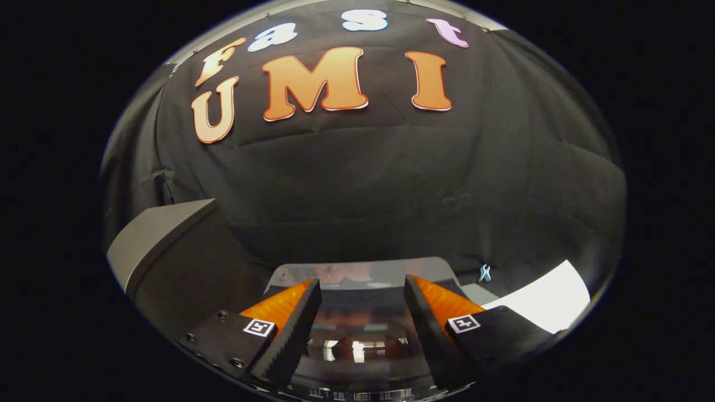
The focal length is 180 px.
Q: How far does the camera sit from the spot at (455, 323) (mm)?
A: 61 mm
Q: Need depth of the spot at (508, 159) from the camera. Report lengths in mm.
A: 658 mm
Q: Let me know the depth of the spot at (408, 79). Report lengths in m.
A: 0.494 m
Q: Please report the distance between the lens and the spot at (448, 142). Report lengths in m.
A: 0.625 m
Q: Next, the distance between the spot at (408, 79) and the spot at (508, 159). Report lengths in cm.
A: 65.4 cm
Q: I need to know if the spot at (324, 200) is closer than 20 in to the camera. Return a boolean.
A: False
